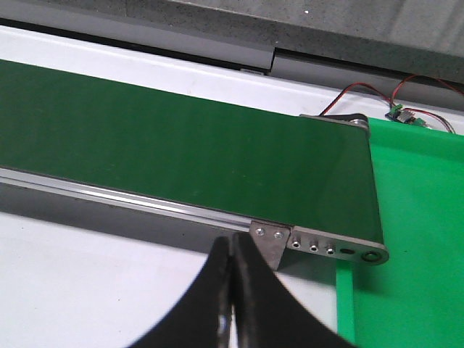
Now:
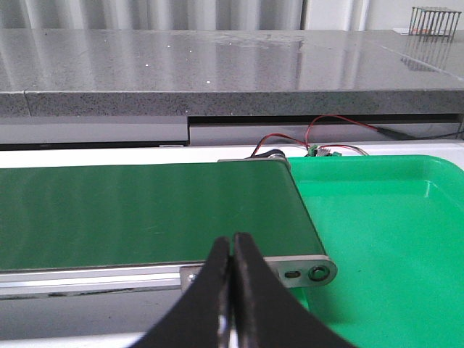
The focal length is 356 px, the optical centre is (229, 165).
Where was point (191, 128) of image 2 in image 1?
[276, 58]
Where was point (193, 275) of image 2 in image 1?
[261, 230]
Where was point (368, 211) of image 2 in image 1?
[434, 192]
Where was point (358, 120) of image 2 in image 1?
[456, 87]
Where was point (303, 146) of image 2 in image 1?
[387, 102]
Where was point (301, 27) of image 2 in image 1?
out of view
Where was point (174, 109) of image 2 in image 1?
[265, 37]
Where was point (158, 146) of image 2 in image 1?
[239, 70]
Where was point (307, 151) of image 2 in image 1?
[389, 109]
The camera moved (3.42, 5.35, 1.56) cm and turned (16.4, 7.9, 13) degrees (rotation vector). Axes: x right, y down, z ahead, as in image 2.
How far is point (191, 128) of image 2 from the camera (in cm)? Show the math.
In image 1: (276, 58)
Lens distortion: small
With the camera's turn undone = (276, 58) rotated by (-16.4, -7.9, -13) degrees = (213, 161)
Parallax in y = 161 - 128 = 33 px
Pixels from centre = 161 - 165 = -4 px
Depth = (focal length * move down - pixels from centre * move ahead) / parallax = (356 * 5.35 - (-4) * 1.56) / 33 = (1904.6 - (-6.24)) / 33 = 1910.84 / 33 = 57.9 cm
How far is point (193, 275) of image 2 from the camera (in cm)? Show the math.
In image 1: (261, 230)
Lens distortion: small
With the camera's turn undone = (261, 230) rotated by (-16.4, -7.9, -13) degrees = (240, 338)
Parallax in y = 338 - 275 = 63 px
Pixels from centre = 338 - 165 = 173 px
Depth = (focal length * move down - pixels from centre * move ahead) / parallax = (356 * 5.35 - 173 * 1.56) / 63 = (1904.6 - 269.88) / 63 = 1634.72 / 63 = 25.9 cm
